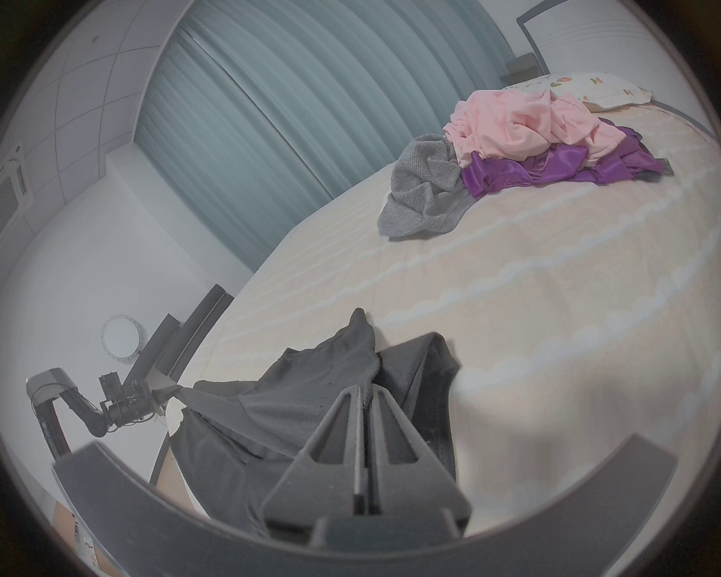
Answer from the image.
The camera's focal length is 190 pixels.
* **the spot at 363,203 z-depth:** 61.7 cm
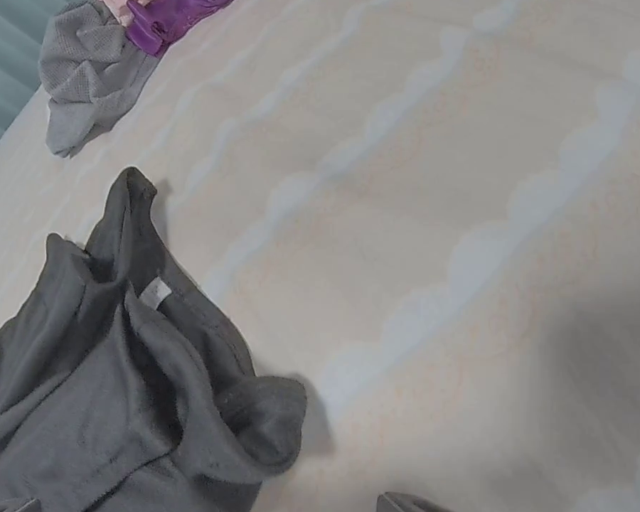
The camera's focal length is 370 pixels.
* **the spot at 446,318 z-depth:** 11.5 cm
